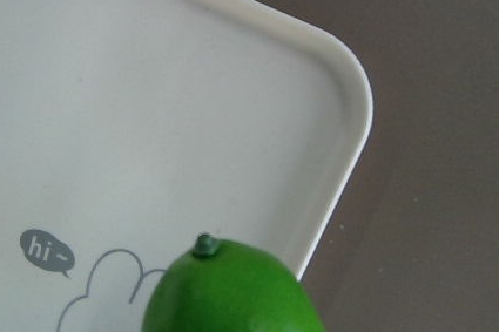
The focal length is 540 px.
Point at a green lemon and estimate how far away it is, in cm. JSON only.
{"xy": [229, 317], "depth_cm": 13.3}
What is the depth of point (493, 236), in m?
0.217
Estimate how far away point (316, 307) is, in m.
0.228
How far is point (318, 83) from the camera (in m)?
0.231
